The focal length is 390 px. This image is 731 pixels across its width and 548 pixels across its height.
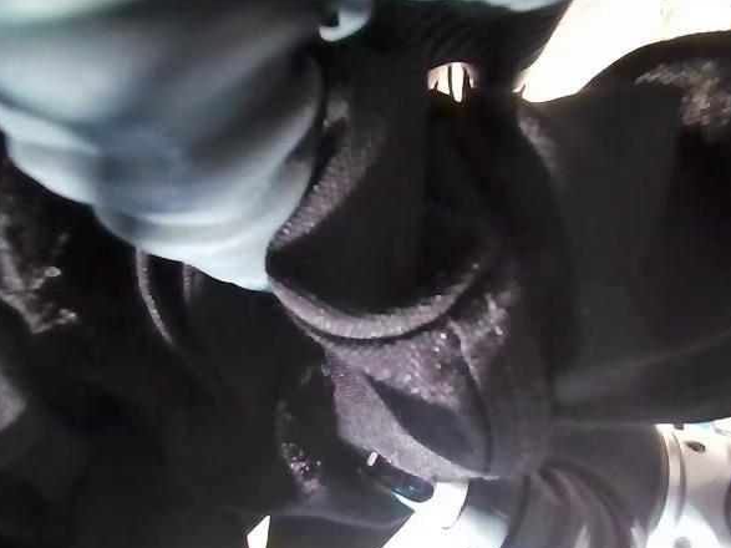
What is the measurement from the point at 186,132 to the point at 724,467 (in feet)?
0.787

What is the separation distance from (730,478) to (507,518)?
0.379 ft

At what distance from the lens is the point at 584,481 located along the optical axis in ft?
0.499

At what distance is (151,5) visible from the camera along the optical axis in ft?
0.155

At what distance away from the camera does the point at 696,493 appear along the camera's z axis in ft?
0.555

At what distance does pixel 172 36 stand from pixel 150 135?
0.015 meters

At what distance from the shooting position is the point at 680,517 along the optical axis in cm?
16.8

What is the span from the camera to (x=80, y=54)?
49 mm

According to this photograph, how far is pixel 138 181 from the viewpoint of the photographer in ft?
0.210

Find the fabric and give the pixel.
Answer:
(471,289)

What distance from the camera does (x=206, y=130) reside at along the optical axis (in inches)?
2.35

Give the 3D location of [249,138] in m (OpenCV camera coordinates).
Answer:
(-0.019, -0.022, 0.064)

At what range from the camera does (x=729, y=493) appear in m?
0.167

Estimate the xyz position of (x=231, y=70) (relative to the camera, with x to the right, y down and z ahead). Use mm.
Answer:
(-19, -28, 56)
